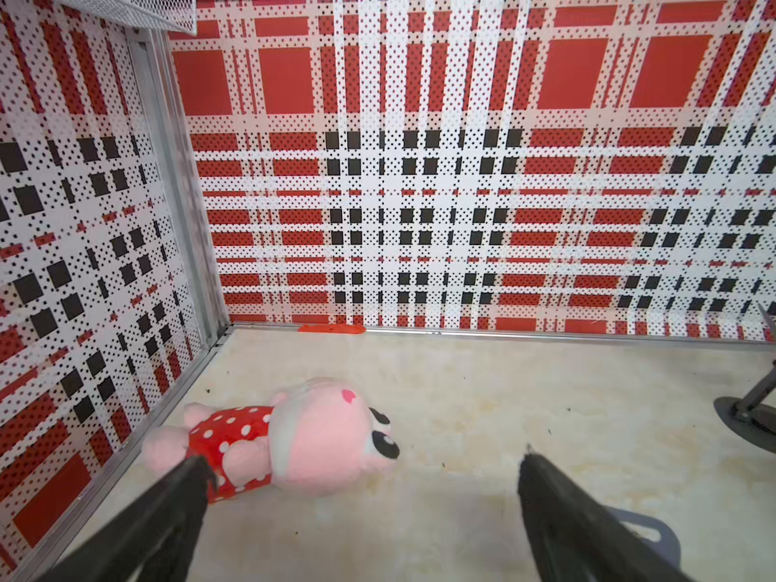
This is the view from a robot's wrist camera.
<question>Is the pink plush toy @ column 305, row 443 still farther away than 0.3 metres along the line the tool tip is pointing?</question>
<answer>nope</answer>
<question>Which side would I find the pink plush toy on relative to my fingers, left or right?</question>
<answer>left</answer>
